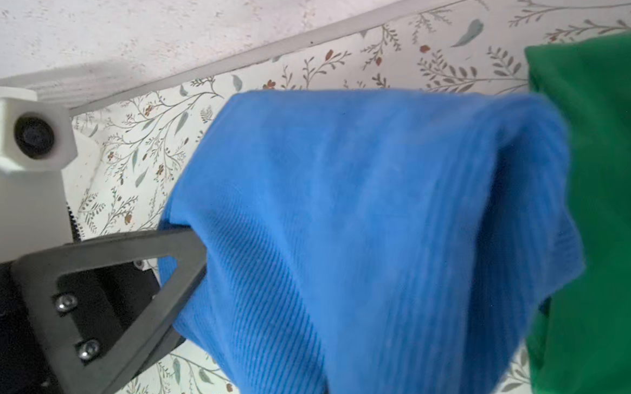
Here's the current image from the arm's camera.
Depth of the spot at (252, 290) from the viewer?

133 millimeters

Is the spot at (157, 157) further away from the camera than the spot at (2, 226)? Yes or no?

yes

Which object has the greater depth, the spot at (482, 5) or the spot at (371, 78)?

the spot at (371, 78)

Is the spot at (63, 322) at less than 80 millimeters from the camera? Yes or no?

no

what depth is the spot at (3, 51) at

622 millimeters

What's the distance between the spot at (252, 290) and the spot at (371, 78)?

240 millimeters

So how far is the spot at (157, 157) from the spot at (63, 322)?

371 millimeters

